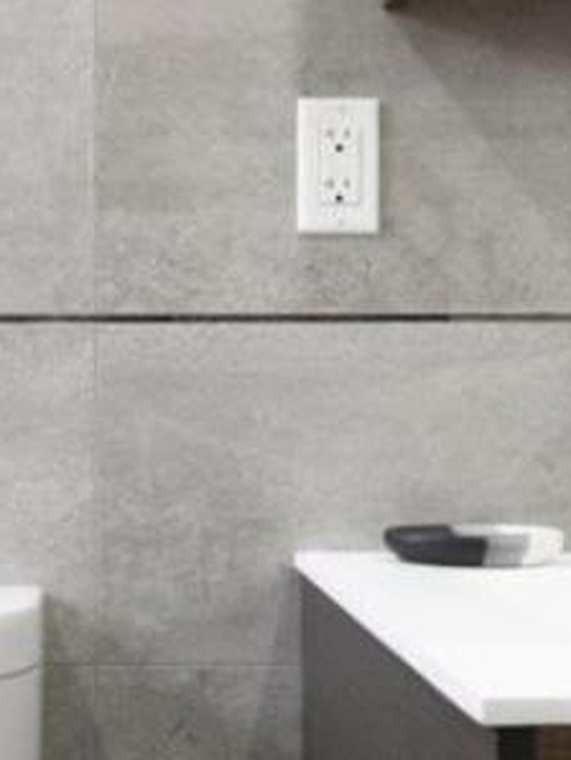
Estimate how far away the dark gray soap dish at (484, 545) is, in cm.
99.3
